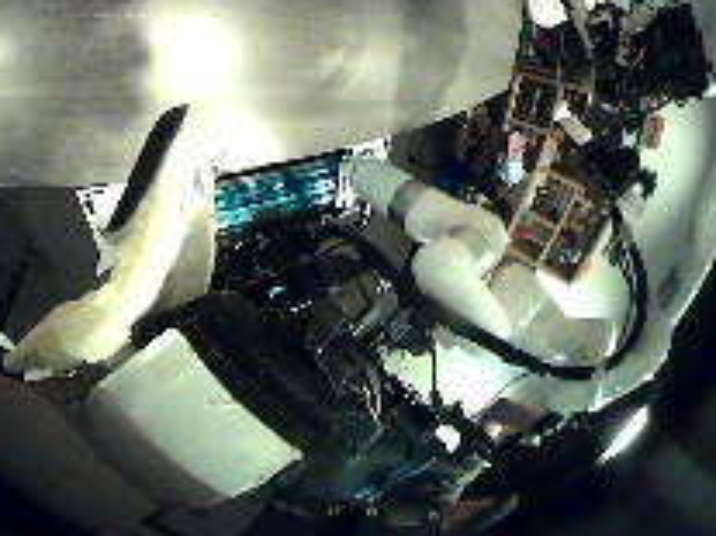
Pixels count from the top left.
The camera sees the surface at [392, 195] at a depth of 0.49 meters.
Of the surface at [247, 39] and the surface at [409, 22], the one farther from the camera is the surface at [409, 22].
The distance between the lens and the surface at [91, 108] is 0.13 meters.
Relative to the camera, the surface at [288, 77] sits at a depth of 0.23 meters.
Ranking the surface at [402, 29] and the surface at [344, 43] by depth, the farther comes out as the surface at [402, 29].
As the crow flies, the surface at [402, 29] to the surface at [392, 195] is 0.29 meters.
